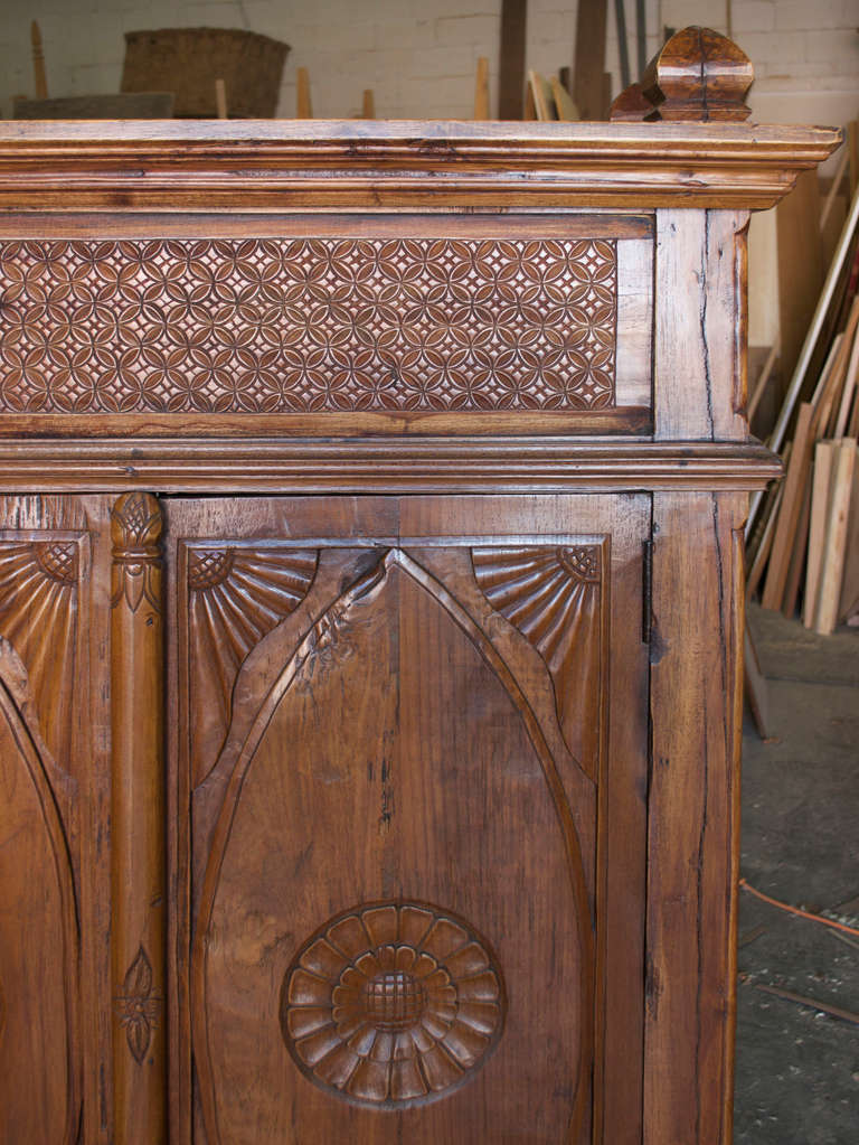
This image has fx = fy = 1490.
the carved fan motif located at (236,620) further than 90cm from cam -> yes
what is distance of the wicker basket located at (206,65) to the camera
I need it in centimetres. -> Roughly 426.2cm from the viewpoint.
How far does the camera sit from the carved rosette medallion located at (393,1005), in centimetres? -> I'd say 138.9cm.
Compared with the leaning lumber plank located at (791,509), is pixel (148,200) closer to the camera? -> yes
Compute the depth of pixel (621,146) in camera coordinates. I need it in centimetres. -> It's about 126.3cm away.
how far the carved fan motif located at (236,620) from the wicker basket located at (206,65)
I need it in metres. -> About 3.294m.
